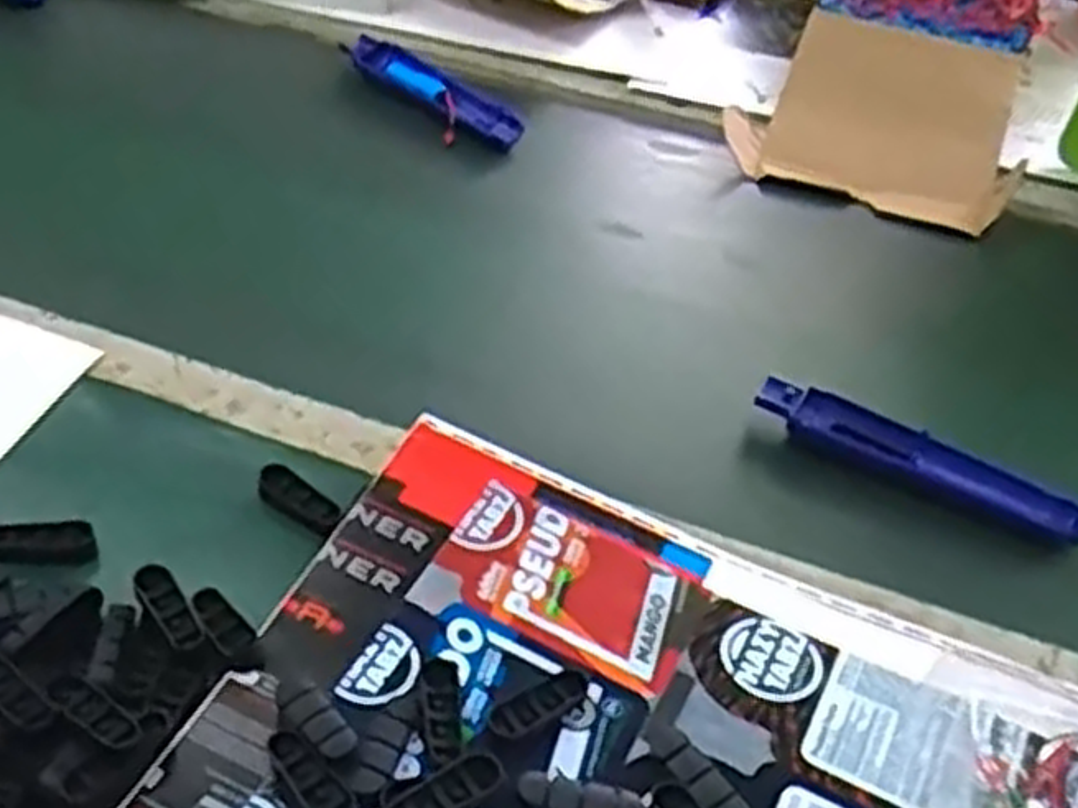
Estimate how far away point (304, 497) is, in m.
0.55
